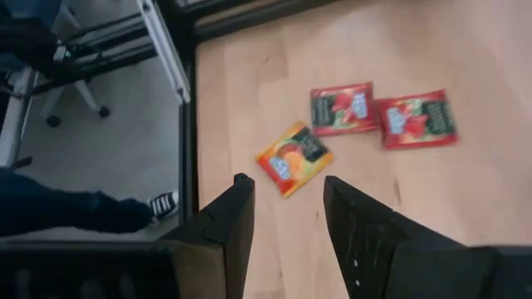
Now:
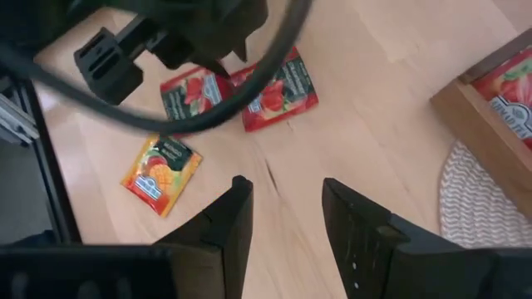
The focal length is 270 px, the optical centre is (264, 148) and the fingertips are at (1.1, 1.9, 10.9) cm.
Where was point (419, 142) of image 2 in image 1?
out of view
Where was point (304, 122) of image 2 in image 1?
[441, 154]
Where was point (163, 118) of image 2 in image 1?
[307, 116]
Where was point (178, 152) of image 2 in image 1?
[314, 147]
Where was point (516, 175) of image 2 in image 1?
out of view
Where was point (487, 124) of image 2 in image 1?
out of view
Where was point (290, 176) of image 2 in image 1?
[416, 195]
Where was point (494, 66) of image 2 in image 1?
out of view
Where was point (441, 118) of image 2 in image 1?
out of view
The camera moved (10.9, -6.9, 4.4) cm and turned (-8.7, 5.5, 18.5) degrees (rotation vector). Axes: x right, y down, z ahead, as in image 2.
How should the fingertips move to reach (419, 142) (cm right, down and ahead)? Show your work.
In image 1: out of view, so can't triangulate
Estimated depth ≈ 22.8 cm
Right of the camera = (x - centre x) * depth / focal length = (419 - 264) * 22.8 / 270 = 13.1 cm
Down from the camera = (y - centre y) * depth / focal length = (142 - 148) * 22.8 / 270 = -0.5 cm
Offset = (right, down, depth) - fingertips = (13.1, -0.5, 22.8) - (1.1, 1.9, 10.9) = (12.0, -2.4, 11.9) cm
Between the fingers? no
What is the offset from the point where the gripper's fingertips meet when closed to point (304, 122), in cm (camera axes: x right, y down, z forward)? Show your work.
In image 1: (441, 154)
Lens distortion: small
Corrected for the turn = (441, 154) rotated by (8.7, -5.5, -18.5) degrees = (397, 63)
Disparity in x = 397 - 304 = 93 px
Pixels from centre = 397 - 264 = 133 px
Depth = (focal length * move right - pixels from centre * move ahead) / disparity = (270 * 10.9 - 133 * 4.4) / 93 = (2943 - 585.2) / 93 = 2357.8 / 93 = 25.4 cm
Right of the camera = (x - centre x) * depth / focal length = (304 - 264) * 25.4 / 270 = 3.8 cm
Down from the camera = (y - centre y) * depth / focal length = (122 - 148) * 25.4 / 270 = -2.4 cm
Offset = (right, down, depth) - fingertips = (3.8, -2.4, 25.4) - (1.1, 1.9, 10.9) = (2.7, -4.3, 14.5) cm
Between the fingers? no
